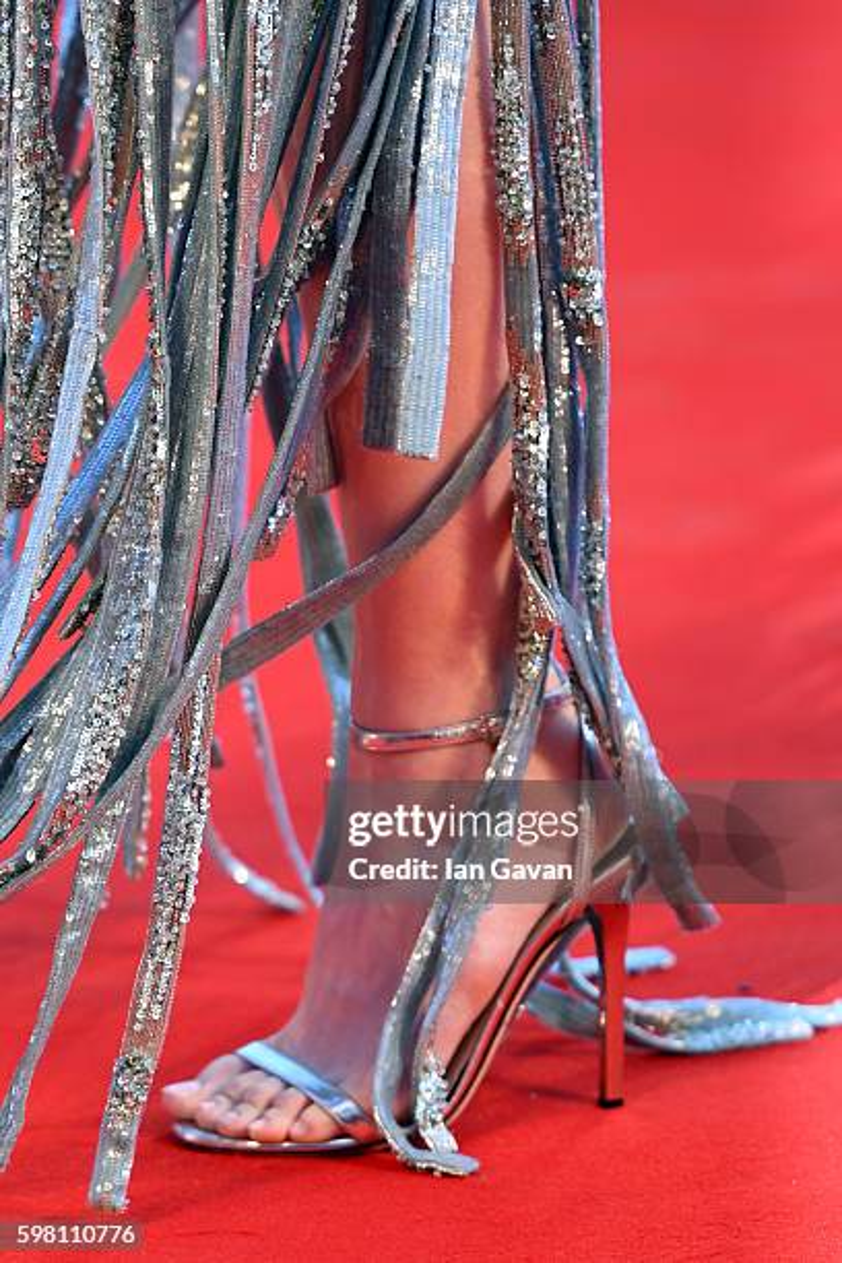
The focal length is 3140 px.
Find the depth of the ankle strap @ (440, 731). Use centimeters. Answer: I'd say 144.7cm.
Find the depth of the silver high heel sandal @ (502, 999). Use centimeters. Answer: I'd say 143.3cm.
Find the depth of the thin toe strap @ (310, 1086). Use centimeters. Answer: I'd say 141.0cm.
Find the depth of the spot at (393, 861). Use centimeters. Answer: I'd say 146.5cm.
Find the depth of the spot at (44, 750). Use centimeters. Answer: I'd say 129.2cm.
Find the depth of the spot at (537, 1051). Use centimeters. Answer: I'd say 152.1cm.
